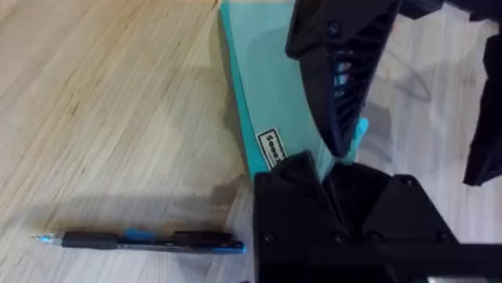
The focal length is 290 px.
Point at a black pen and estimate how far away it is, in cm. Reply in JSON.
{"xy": [206, 242], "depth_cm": 21.9}
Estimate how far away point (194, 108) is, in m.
0.261
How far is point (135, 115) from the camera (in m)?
0.243
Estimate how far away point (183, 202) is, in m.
0.233
